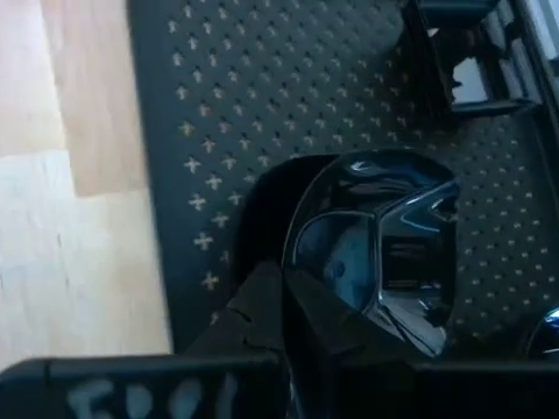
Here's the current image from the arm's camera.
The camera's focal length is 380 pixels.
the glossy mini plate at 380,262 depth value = 137 millimetres
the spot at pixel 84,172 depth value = 137 millimetres
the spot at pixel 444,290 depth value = 143 millimetres
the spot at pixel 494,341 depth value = 196 millimetres
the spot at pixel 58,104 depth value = 139 millimetres
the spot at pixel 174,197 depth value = 147 millimetres
